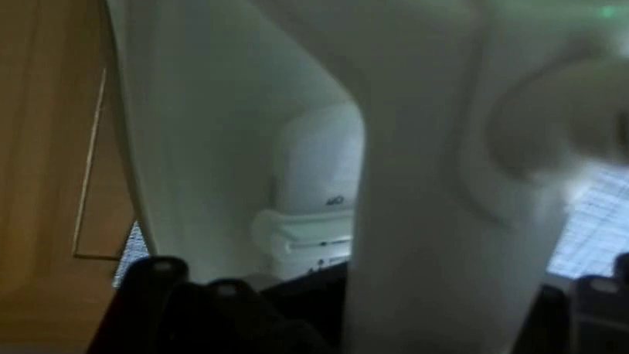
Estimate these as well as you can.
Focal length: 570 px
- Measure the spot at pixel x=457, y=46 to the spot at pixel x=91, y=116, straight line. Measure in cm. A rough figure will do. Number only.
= 23
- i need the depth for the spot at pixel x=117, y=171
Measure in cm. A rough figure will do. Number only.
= 29
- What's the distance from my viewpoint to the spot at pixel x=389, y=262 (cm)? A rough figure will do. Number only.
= 10
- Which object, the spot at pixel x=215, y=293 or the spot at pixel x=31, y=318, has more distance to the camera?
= spot at pixel x=31, y=318
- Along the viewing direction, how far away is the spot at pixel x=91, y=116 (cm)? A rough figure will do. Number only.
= 27
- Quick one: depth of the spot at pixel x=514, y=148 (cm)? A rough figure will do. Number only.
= 8
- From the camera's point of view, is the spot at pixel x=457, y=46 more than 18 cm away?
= nope
